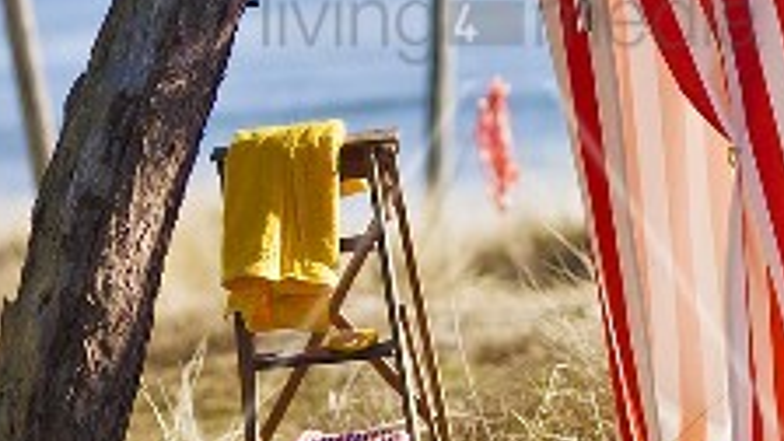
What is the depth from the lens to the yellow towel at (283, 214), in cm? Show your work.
Opposite edges: (284, 125), (280, 332)
Physical size across the view ≈ 37.8 cm
Apparent size = √((284 − 280)² + (332 − 125)²) = 207 px
Focal length ≈ 2790 px
Depth = focal length × physical size ÷ apparent size = 2790 × 37.8 ÷ 207 = 509.5 cm
